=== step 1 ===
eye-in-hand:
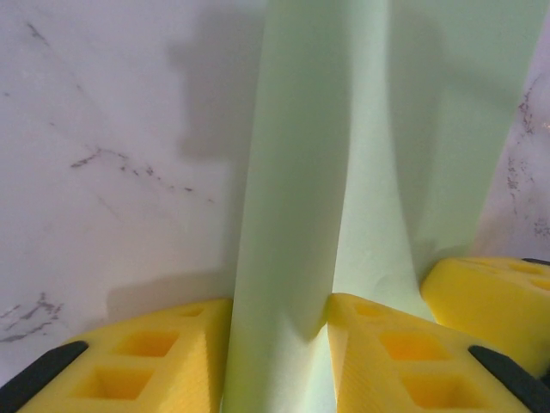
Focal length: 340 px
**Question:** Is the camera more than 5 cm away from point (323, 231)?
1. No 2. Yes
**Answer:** 2.

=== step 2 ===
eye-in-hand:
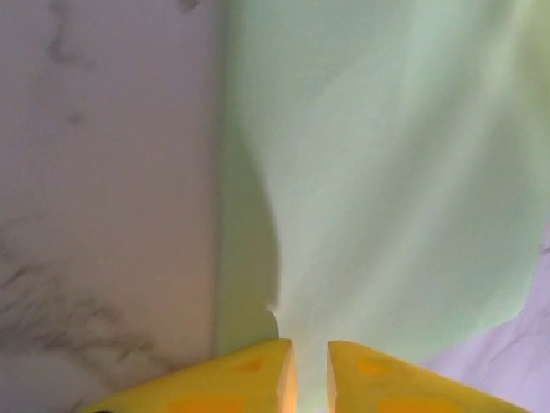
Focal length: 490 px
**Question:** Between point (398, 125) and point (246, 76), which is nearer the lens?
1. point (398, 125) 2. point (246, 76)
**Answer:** 2.

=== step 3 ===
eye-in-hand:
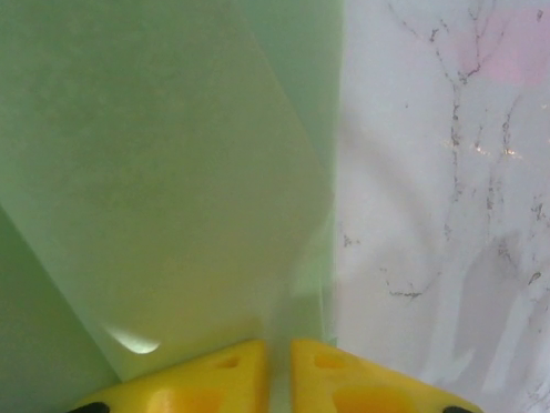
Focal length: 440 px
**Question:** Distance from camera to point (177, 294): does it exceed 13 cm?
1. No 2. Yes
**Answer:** 1.

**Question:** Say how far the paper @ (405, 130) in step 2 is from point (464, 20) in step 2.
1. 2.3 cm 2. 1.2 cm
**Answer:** 1.

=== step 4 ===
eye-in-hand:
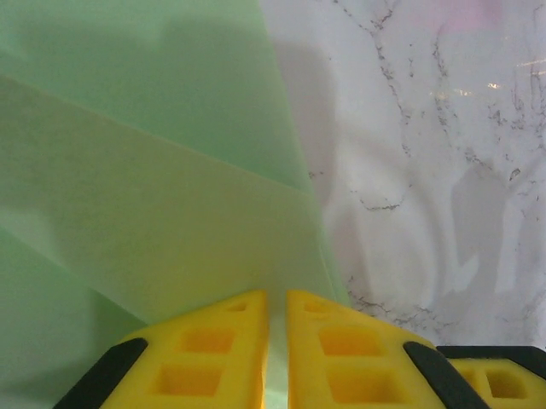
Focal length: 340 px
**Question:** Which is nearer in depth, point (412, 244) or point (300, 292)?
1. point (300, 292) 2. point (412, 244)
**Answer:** 1.

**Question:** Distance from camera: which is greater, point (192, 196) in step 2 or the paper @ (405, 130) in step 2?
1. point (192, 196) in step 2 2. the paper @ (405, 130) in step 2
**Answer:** 2.

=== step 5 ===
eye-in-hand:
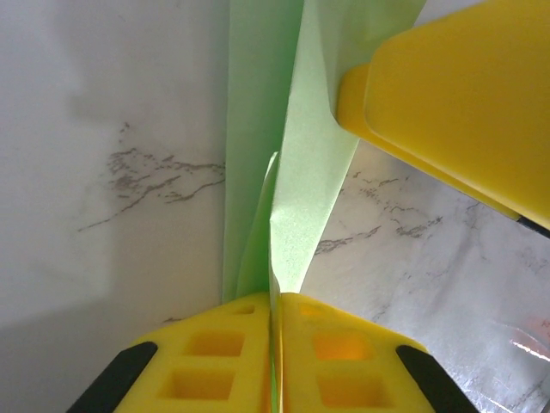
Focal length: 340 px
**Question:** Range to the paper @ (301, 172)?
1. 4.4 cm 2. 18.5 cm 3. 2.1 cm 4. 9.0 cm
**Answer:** 4.

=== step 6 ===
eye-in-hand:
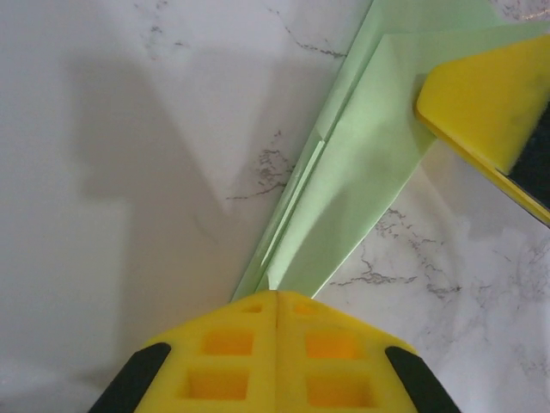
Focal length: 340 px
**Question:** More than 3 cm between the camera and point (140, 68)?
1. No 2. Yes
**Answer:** 2.

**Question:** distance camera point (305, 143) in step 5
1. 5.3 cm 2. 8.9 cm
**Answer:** 2.

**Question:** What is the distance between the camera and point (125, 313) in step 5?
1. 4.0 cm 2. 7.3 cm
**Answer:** 2.

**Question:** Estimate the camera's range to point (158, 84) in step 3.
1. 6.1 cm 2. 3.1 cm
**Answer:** 1.

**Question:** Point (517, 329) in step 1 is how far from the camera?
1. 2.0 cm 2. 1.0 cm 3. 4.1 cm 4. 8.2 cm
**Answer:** 4.

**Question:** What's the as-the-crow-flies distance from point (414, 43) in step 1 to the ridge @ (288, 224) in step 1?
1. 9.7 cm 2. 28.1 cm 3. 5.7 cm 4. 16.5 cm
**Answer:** 3.

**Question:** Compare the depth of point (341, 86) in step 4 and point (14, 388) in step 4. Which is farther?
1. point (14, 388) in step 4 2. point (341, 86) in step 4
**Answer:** 2.

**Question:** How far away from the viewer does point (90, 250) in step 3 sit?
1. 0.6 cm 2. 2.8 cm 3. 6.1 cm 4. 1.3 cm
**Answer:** 3.

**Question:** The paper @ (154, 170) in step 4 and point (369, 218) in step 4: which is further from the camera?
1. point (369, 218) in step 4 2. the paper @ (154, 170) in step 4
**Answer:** 1.

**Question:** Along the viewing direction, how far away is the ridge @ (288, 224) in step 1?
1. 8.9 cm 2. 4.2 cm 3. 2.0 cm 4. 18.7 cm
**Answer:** 1.

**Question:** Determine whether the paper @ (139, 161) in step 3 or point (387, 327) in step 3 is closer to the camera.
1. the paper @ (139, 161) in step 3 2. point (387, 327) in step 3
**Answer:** 1.

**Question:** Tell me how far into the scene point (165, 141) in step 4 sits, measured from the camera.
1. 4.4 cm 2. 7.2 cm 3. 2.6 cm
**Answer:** 2.

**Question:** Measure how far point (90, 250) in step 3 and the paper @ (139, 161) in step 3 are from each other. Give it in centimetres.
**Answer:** 1.4 cm

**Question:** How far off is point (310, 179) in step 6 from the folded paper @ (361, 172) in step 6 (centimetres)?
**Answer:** 2.1 cm

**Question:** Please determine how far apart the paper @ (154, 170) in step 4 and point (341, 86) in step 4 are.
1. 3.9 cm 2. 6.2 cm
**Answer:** 2.

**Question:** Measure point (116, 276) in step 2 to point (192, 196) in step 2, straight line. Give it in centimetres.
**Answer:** 1.5 cm

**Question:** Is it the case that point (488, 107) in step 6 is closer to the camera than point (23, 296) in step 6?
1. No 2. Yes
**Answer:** 1.

